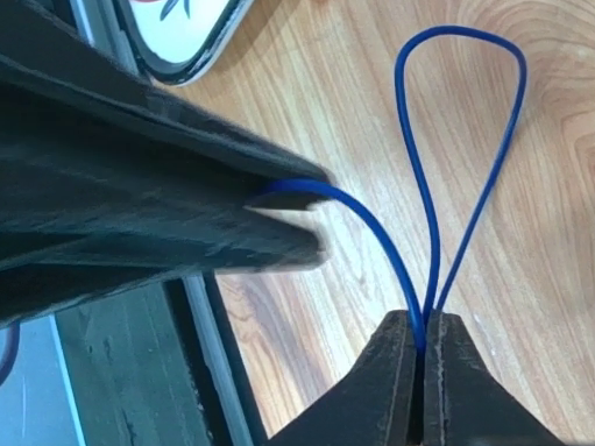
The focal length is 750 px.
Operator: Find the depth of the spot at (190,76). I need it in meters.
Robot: 0.292 m
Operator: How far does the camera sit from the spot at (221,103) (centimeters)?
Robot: 30.8 cm
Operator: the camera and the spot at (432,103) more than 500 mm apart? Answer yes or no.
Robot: no
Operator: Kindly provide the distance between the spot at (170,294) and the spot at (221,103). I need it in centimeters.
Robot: 9.3 cm
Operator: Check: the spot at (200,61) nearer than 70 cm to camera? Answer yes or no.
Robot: yes
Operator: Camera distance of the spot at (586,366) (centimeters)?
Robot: 17.4 cm
